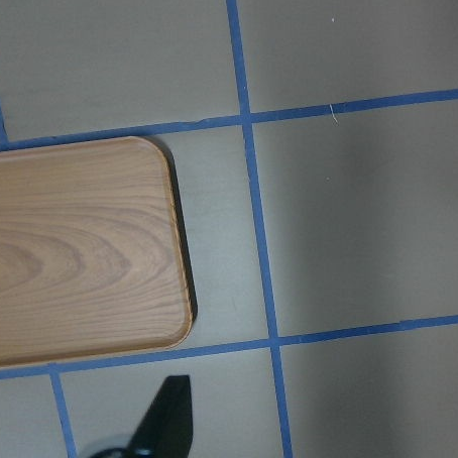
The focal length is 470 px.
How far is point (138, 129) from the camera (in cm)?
46.5
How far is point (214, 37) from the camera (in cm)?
45.1
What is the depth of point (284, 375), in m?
0.515
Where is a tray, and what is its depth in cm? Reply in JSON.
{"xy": [71, 256], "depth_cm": 48.3}
